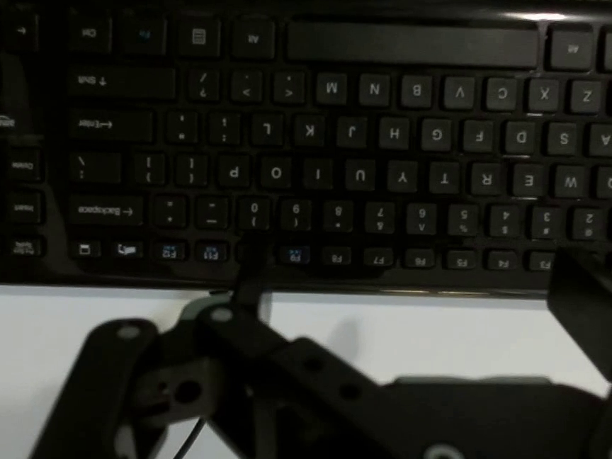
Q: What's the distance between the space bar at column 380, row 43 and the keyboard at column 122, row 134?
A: ~12.1 cm
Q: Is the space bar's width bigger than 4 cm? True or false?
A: false
